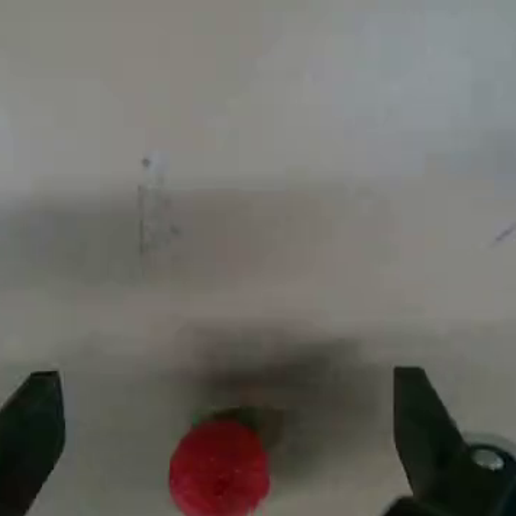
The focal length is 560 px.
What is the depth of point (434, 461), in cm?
10.4
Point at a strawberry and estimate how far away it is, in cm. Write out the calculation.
Pixel: (219, 464)
Endpoints: (168, 470), (268, 470)
Size in the image = 268 - 168 = 100 px
Actual size ≈ 3.1 cm
Distance = focal length * actual size / size in the image = 560 * 3.1 / 100 = 17.4 cm
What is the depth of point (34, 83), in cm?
18.4
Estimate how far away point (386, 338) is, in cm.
18.3
